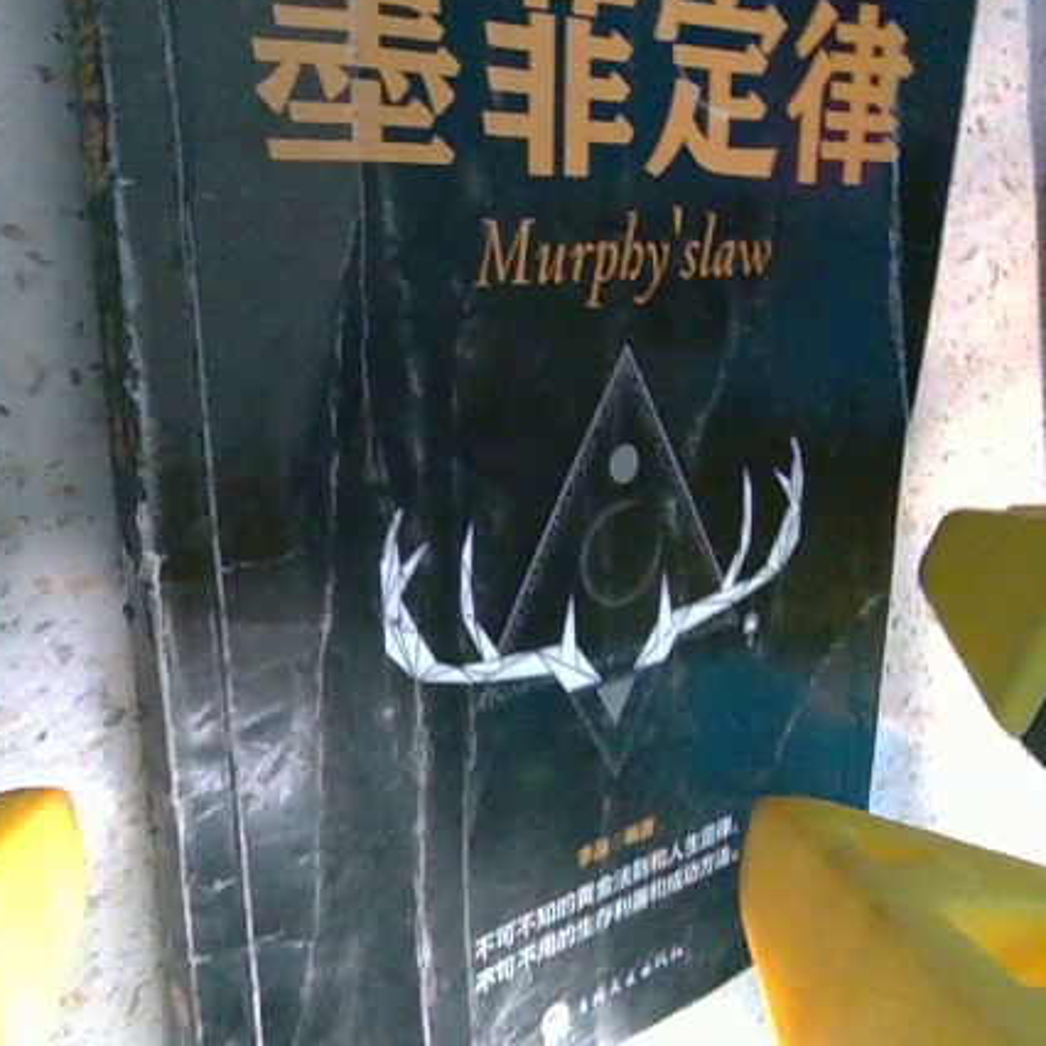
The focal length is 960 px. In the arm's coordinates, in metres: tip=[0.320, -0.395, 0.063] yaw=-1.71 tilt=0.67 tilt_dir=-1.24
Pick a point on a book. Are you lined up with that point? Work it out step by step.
Book: at (546, 521)
Spot straight below the gripper: (262, 729)
Offset right in the image ≈ 0.046 m
Offset up in the image ≈ 0.021 m
Image right, in the arm's axes = (cos(yaw), sin(yaw)) = (cos(-1.71), sin(-1.71)) = (-0.139, -0.990)
Image up, in the arm's axes = (-sin(yaw), cos(yaw)) = (0.990, -0.139)
Move = offset right × image right + offset up × image up = 0.046 × (-0.139, -0.990) + 0.021 × (0.990, -0.139) = (0.014, -0.048) m
Goal = tip + move = (0.320, -0.395) + (0.014, -0.048) = (0.334, -0.443) m
Length of the move = √(0.014² + (-0.048)²) = 0.050 m
Lined up (within 0.02 m)? 0.050 ≥ 0.02, so no
